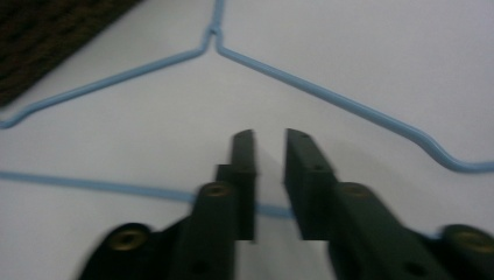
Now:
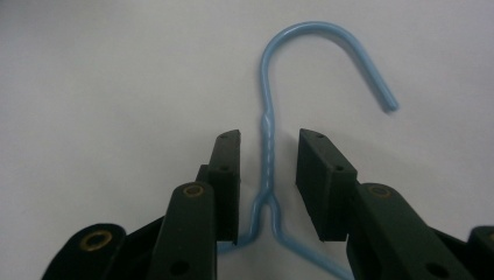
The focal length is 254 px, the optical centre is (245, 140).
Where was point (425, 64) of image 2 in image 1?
[438, 122]
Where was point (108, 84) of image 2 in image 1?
[158, 126]
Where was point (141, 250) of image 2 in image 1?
on the gripper
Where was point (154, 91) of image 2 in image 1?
[195, 134]
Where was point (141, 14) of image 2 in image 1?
[190, 70]
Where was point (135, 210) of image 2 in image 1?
hidden
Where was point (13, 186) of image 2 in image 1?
[68, 207]
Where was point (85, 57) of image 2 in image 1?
[141, 103]
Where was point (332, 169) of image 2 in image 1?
on the gripper
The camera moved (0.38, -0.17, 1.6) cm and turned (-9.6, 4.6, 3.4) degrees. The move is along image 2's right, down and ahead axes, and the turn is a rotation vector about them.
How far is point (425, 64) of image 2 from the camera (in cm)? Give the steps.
Same point in image 1: (438, 122)
Lens distortion: small
Corrected for the turn = (438, 122) rotated by (9.6, -4.6, -3.4) degrees = (410, 70)
Disparity in x = 410 - 425 = -15 px
Pixels from centre = 410 - 245 = 165 px
Depth = (focal length * move right - pixels from centre * move ahead) / disparity = (254 * 0.38 - 165 * 1.6) / (-15) = (96.52 - 264) / (-15) = -167.48 / (-15) = 11.2 cm
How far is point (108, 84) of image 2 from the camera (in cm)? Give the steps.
Same point in image 1: (158, 126)
Lens distortion: small
Corrected for the turn = (158, 126) rotated by (9.6, -4.6, -3.4) degrees = (130, 88)
Disparity in x = 130 - 108 = 22 px
Pixels from centre = 130 - 245 = -115 px
Depth = (focal length * move right - pixels from centre * move ahead) / disparity = (254 * 0.38 - (-115) * 1.6) / 22 = (96.52 - (-184)) / 22 = 280.52 / 22 = 12.8 cm
